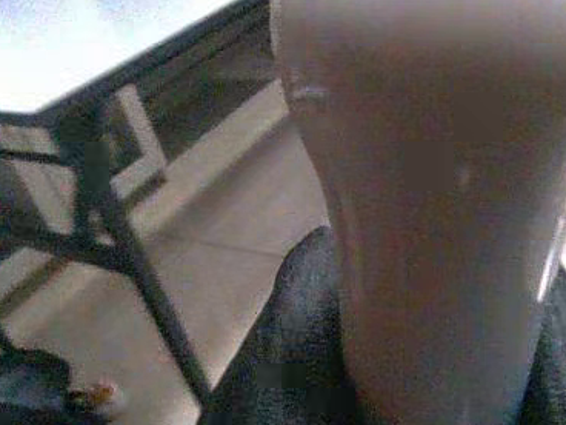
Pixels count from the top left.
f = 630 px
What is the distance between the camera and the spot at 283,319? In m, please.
The camera is 0.069m from the spot at 283,319.

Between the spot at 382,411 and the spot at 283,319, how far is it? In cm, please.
roughly 1.5cm

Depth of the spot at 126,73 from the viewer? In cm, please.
It's 62.8cm away.

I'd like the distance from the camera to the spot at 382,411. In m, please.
About 0.061m from the camera.

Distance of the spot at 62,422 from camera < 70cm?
No

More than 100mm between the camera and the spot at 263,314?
No

